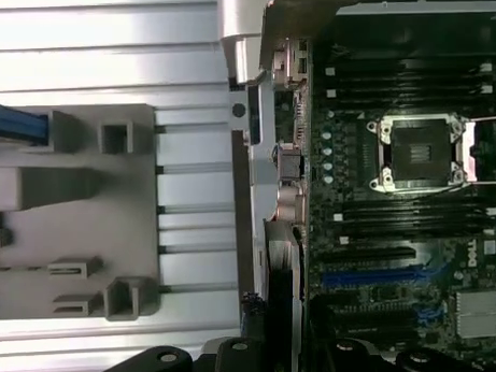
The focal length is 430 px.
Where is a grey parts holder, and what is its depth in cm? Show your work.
Pixel: (43, 232)
Edge pixels: (41, 107), (44, 317)
Size in the image = sqrt((44 - 41)^2 + (317 - 107)^2) = 210 px
True size: about 20.4 cm
Distance from the camera = focal length * true size / size in the image = 430 * 20.4 / 210 = 41.8 cm
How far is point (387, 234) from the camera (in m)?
0.41
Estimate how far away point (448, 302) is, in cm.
41.4
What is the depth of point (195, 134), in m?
0.42
